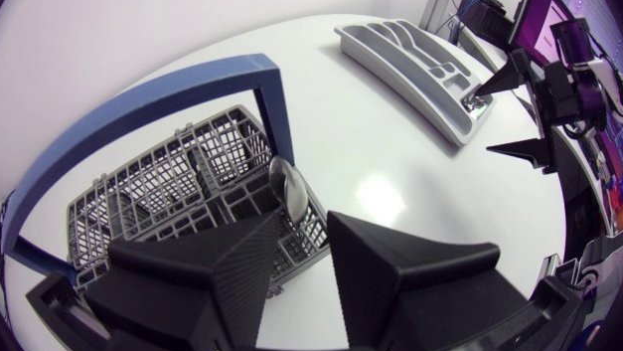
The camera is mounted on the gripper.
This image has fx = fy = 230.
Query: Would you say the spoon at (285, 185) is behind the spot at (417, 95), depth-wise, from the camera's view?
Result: no
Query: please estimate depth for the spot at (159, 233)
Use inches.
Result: 5.0 in
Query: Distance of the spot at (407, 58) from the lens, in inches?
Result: 15.6 in
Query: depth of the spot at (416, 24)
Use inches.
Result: 38.9 in
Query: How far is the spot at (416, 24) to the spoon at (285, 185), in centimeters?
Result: 138.6 cm
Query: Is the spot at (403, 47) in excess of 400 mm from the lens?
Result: yes
